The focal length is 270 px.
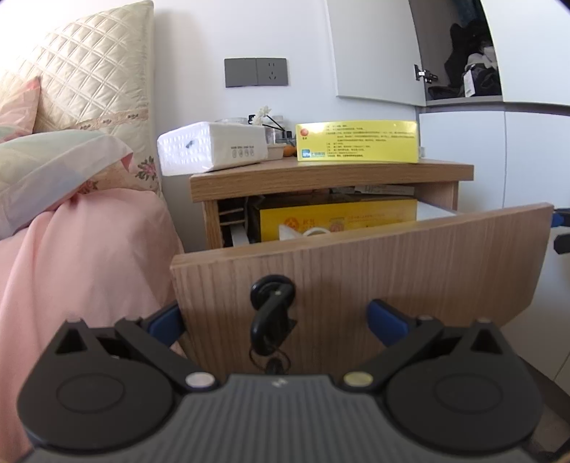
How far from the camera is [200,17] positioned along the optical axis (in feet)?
1.745

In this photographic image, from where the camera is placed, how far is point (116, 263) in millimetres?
211

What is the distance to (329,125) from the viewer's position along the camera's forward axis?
12.73 inches

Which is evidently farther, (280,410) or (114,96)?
(114,96)

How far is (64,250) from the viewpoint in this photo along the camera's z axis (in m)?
0.160

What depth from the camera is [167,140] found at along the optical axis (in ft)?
0.964

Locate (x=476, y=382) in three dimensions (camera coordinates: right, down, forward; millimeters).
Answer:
(50, 39, 48)

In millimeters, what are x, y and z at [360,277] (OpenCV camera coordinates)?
(40, 24, 137)

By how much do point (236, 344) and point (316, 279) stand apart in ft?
0.173

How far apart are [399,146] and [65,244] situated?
363 mm

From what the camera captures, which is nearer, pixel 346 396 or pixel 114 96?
pixel 346 396

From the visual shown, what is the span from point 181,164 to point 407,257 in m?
0.263

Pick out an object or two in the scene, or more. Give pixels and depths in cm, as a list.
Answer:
- black round knob (272,289): 12.2 cm
- nightstand (330,176): 27.8 cm

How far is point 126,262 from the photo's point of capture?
0.233 meters

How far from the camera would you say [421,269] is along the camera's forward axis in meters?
0.146

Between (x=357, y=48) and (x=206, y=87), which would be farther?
(x=357, y=48)

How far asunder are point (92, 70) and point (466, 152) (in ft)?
3.234

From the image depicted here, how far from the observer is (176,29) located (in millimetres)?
526
